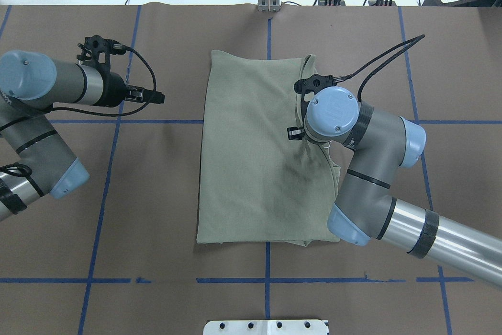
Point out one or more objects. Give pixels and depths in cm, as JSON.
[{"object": "aluminium frame post", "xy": [268, 0], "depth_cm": 98.6}]
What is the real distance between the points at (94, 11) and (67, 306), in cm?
83.8
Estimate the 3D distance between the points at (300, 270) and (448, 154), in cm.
48.6
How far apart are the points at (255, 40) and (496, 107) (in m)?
0.708
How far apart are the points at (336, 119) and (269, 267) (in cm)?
41.4
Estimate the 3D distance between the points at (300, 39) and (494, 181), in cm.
65.3
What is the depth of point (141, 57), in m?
0.969
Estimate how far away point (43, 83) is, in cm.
53.5
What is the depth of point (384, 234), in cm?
53.1
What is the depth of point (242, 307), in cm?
73.7
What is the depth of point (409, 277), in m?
0.764
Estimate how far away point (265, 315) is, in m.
0.732
